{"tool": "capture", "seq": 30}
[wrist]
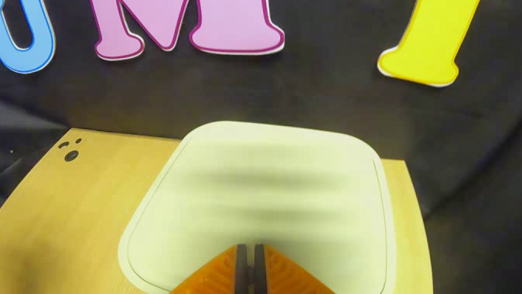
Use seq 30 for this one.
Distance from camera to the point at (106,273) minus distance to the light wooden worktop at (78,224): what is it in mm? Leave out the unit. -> -83
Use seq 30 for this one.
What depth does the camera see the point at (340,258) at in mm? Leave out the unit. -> 151
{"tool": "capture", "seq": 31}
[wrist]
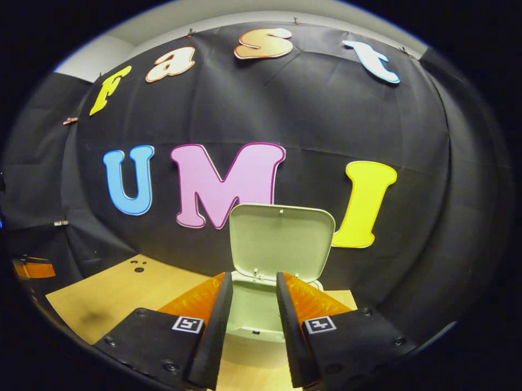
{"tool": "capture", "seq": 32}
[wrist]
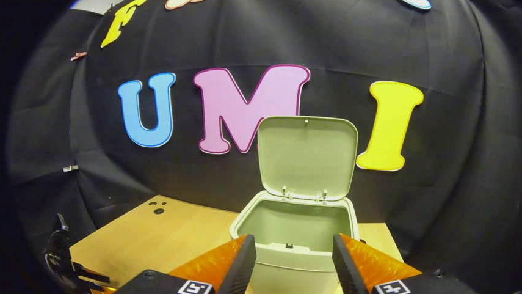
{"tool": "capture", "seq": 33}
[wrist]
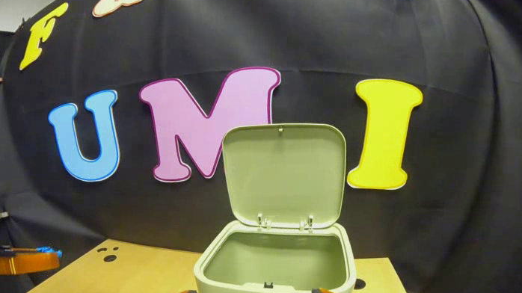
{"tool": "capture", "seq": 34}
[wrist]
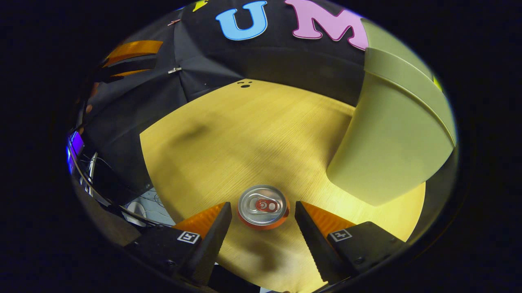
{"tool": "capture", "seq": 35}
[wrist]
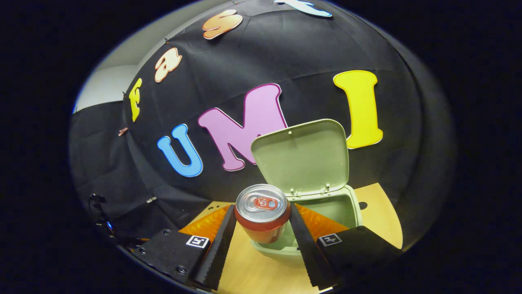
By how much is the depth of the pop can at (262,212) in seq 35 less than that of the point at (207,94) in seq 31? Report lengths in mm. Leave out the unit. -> 310
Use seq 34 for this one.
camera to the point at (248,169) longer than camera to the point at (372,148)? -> yes
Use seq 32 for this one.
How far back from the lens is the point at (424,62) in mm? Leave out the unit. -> 354
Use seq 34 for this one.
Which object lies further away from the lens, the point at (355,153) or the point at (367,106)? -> point at (355,153)
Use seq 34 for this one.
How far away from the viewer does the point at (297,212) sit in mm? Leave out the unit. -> 132
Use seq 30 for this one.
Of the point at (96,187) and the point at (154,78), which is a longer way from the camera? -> point at (96,187)
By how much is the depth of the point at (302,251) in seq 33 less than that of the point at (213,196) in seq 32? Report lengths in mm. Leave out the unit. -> 331
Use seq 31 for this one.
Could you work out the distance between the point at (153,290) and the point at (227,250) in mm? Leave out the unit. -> 383
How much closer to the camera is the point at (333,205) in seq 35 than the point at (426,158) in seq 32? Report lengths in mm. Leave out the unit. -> 153
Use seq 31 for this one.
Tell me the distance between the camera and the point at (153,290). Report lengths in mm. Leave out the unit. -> 505
